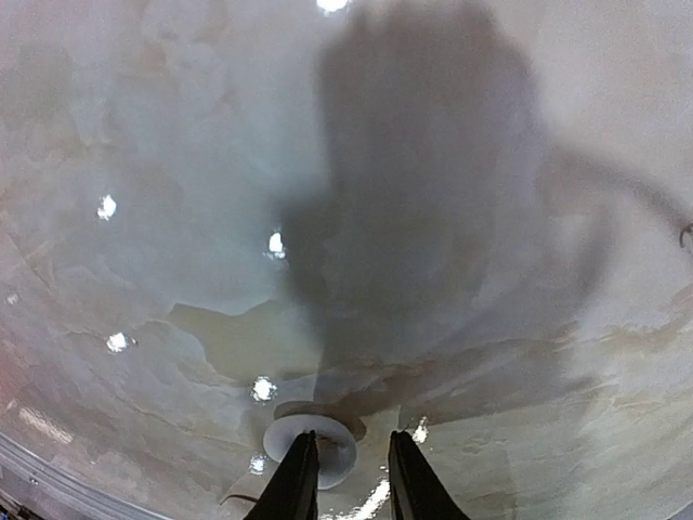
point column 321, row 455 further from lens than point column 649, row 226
yes
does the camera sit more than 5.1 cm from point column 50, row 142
yes
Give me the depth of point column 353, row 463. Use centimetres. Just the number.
10.1
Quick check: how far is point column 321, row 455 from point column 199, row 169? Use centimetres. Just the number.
8.5
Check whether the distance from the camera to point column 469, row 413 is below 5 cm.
no
